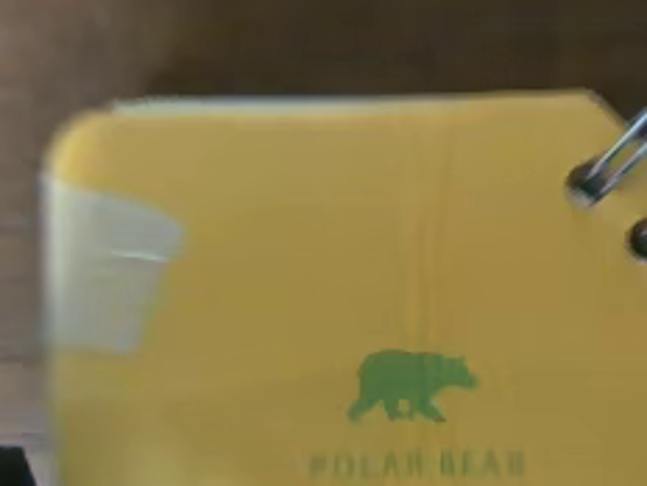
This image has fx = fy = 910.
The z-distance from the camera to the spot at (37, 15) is 4.6 in.
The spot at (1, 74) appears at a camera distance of 4.7 in.
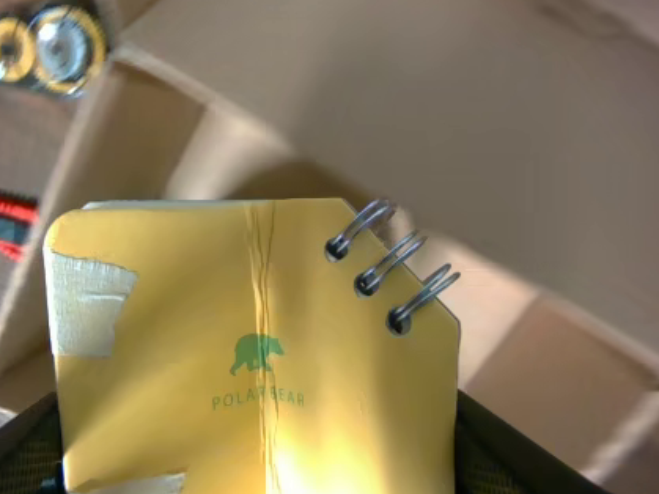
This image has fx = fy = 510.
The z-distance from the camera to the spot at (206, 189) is 9.8 in.
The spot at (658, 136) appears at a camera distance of 7.4 in.
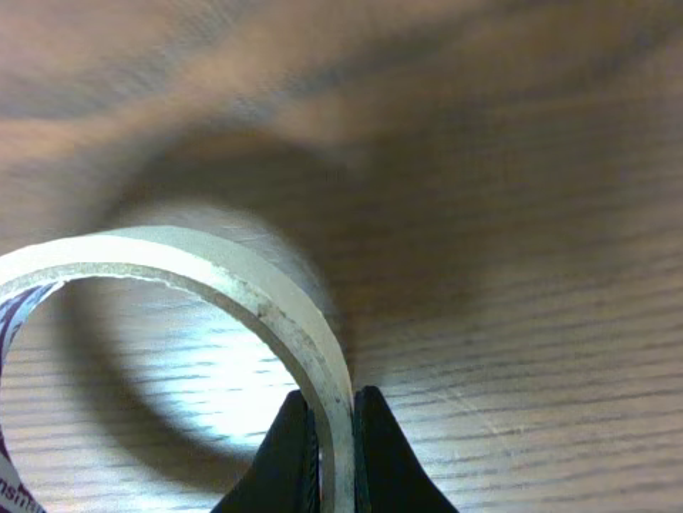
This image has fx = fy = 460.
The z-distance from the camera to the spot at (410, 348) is 4.5 in.
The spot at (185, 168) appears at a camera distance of 4.5 in.
